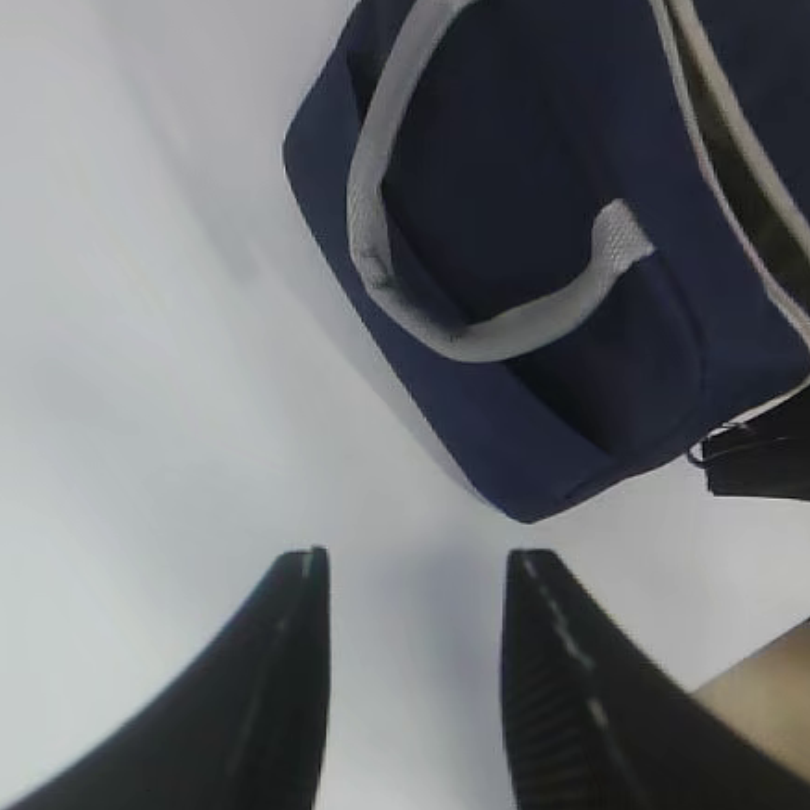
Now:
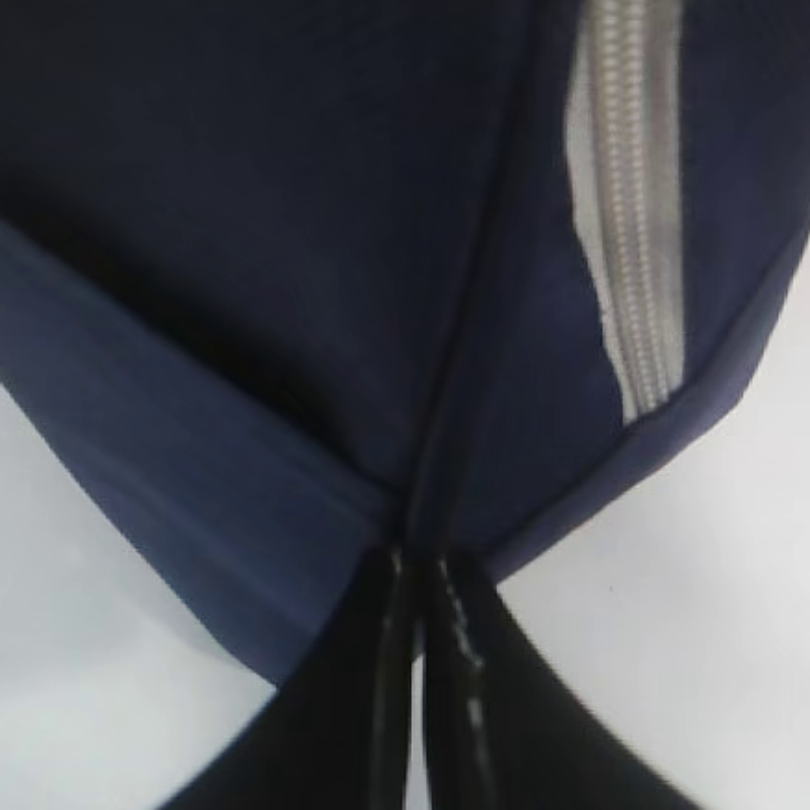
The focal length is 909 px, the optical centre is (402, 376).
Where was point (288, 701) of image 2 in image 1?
on the gripper
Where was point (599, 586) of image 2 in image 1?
[599, 535]
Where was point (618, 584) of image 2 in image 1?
[609, 537]
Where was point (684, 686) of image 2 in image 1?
[629, 595]
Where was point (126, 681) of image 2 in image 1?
[357, 515]
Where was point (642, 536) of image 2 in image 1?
[627, 516]
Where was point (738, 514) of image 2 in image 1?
[680, 519]
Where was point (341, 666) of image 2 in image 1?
on the gripper
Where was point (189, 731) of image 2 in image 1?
[383, 547]
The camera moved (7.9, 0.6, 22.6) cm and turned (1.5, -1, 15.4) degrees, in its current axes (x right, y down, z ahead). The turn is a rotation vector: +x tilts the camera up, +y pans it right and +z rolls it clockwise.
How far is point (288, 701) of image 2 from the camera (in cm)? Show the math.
In image 1: it moves with the camera, so can't triangulate
Depth by eye ≈ 8.1 cm
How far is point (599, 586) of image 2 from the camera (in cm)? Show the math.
In image 1: (599, 535)
Lens distortion: small
Corrected for the turn = (599, 535) rotated by (-1.5, 1, -15.4) degrees = (655, 499)
Disparity in y = 499 − 586 = -87 px
Pixels from centre = 499 − 376 = 123 px
Depth = (focal length × move down − pixels from centre × move ahead) / disparity = (909 × 0.6 − 123 × 22.6) / (-87) = (545.4 − 2779.8) / (-87) = -2234.4 / (-87) = 25.7 cm
